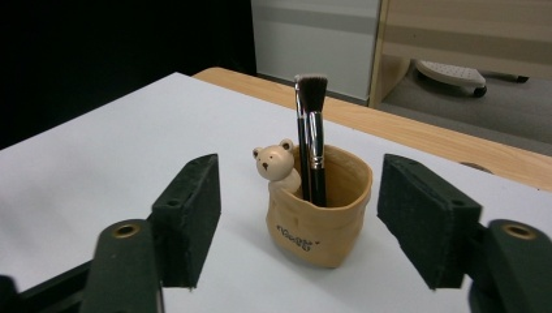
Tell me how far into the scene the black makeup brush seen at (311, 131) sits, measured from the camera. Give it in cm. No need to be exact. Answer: 23cm.
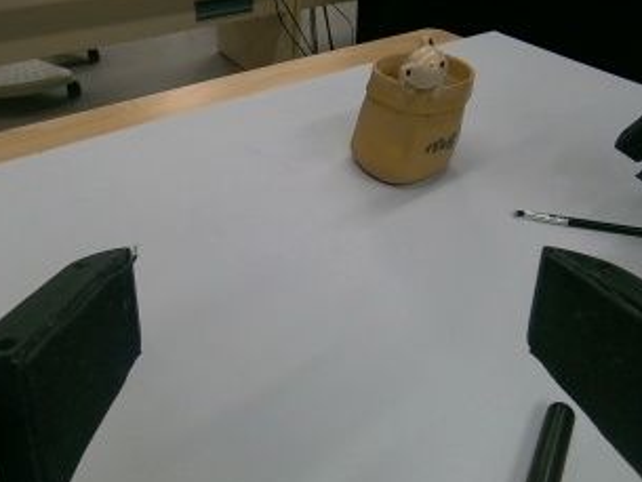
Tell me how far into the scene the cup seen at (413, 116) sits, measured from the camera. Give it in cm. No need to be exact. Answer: 32cm.
